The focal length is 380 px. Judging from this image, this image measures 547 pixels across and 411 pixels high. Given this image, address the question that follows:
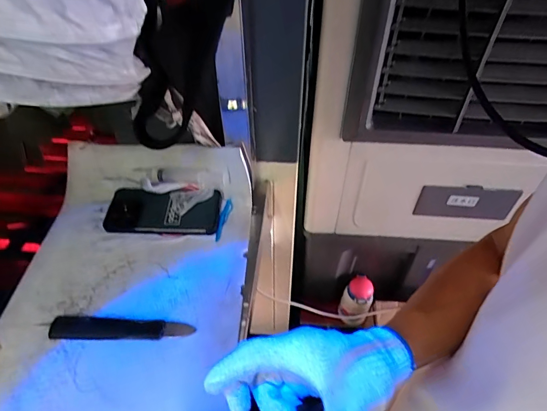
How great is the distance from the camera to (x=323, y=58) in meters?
0.574

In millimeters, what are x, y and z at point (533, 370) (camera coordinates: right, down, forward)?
(142, 89, 206)

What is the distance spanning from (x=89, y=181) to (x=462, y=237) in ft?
2.455

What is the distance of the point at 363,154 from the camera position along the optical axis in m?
0.687

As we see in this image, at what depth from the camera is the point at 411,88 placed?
0.585 metres

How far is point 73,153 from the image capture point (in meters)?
0.604

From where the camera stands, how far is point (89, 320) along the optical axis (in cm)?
45.8

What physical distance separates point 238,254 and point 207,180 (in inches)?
5.04

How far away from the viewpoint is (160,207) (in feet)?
1.874

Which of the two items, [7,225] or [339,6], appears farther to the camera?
[7,225]

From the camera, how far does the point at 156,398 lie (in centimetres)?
41.4

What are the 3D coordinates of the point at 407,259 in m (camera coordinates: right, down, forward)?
(0.332, 0.133, 0.934)

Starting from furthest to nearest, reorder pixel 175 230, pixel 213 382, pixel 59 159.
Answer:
pixel 59 159, pixel 175 230, pixel 213 382

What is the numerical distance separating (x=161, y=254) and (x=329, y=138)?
1.127ft

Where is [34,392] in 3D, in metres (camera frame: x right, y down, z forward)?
(-0.261, 0.203, 0.412)

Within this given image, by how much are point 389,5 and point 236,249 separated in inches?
15.15

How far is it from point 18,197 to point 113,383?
0.416 m

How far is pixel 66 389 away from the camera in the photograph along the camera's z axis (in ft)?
1.363

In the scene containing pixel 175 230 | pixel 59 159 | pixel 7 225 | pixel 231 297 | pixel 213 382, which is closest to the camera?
pixel 213 382

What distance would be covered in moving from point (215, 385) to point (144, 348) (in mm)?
174

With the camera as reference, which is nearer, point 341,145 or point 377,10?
point 377,10

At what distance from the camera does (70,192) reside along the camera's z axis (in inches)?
23.04

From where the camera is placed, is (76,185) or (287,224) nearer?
(76,185)
